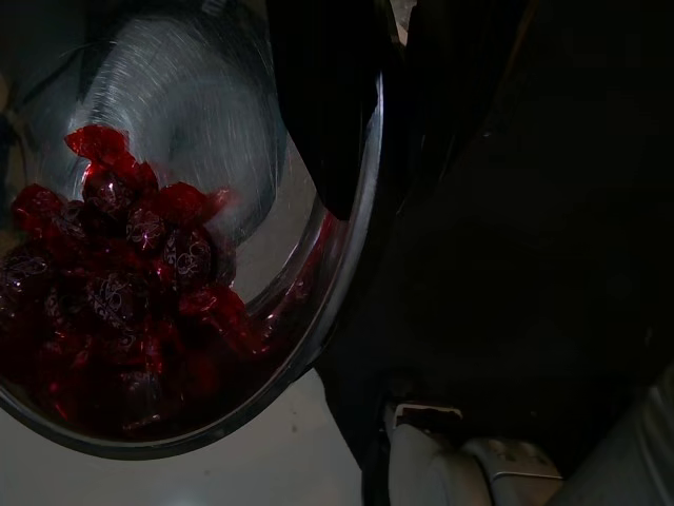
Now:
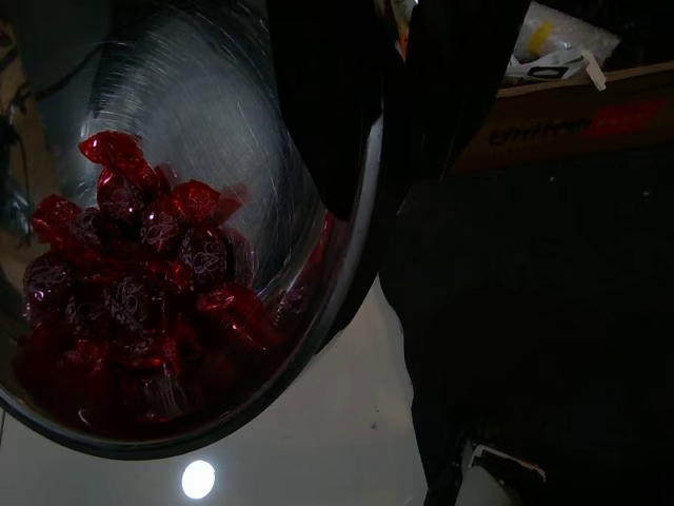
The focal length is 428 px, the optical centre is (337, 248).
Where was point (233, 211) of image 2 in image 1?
moved
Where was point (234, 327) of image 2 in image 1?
moved
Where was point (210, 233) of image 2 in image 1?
moved
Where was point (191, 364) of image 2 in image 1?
moved
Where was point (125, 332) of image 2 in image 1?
moved
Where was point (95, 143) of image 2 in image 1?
moved
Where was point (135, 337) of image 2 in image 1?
moved
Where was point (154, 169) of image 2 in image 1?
moved
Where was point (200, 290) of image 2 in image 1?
moved
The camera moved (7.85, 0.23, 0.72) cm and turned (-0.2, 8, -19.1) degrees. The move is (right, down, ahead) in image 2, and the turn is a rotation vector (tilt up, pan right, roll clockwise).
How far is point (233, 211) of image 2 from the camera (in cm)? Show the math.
In image 1: it moved, so can't triangulate
Depth ~ 15.2 cm
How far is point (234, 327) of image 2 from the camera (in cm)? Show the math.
In image 1: it moved, so can't triangulate
Depth ~ 13.9 cm
